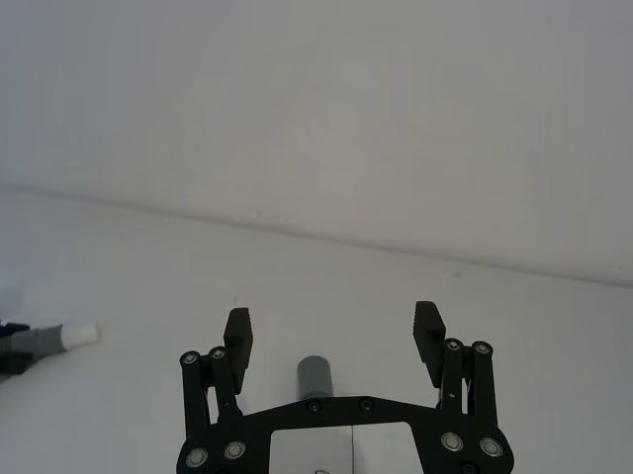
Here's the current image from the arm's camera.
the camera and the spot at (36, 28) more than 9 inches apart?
Yep
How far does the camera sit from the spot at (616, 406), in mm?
Approx. 335 millimetres
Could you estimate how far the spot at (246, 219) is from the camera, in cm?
Approx. 57 centimetres
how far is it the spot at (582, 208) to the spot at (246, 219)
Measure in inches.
Approx. 17 inches
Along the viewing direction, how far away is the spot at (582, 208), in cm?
Approx. 44 centimetres
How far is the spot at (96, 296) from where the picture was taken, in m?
Approx. 0.43 metres
